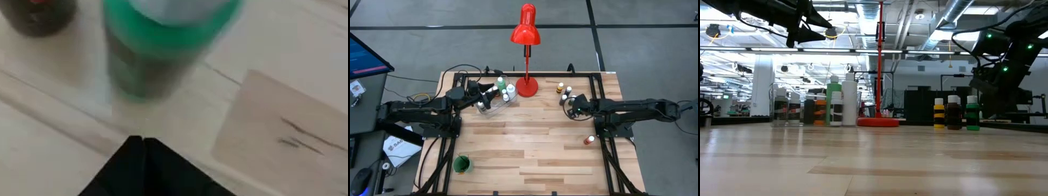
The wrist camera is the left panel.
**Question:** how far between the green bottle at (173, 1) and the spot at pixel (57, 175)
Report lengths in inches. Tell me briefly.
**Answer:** Just about 4.1 in.

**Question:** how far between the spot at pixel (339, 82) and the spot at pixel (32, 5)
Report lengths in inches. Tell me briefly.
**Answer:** Just about 5.3 in.

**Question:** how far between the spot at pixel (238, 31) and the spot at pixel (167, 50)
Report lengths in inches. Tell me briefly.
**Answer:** Just about 3.8 in.

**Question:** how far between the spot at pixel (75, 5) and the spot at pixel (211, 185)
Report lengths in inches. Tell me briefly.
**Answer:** Just about 4.2 in.

